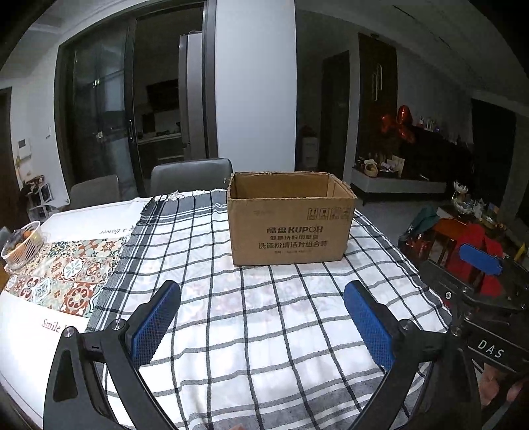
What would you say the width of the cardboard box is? 22.5 centimeters
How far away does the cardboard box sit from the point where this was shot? 34.9 centimeters
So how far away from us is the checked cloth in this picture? 30.7 centimeters
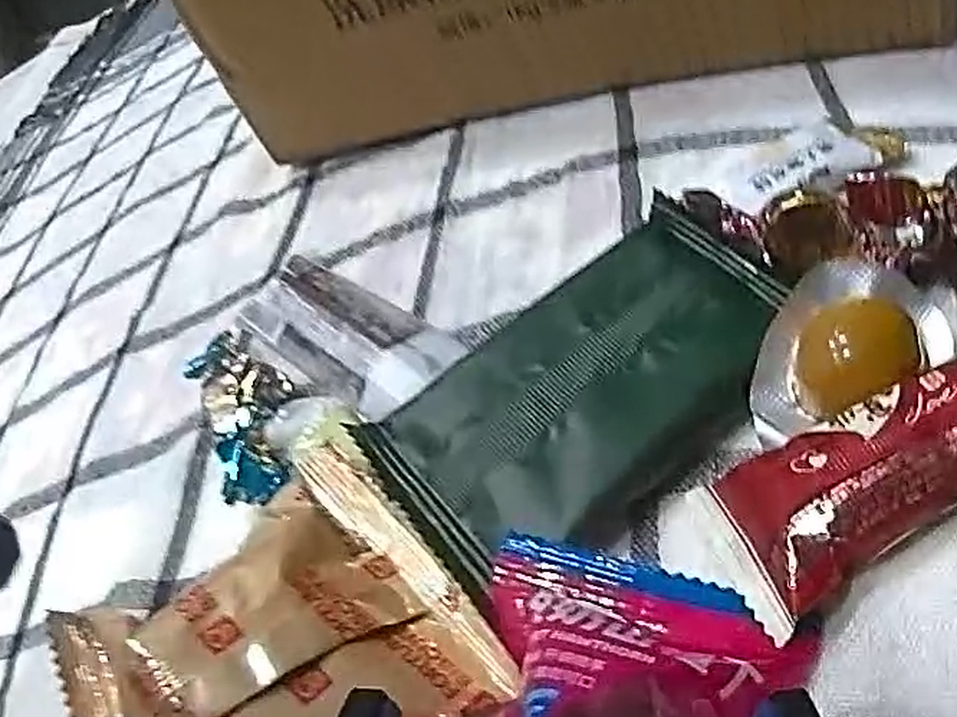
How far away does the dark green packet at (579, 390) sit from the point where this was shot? 17.0 centimeters
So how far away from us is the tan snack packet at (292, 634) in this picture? 14.4 centimeters
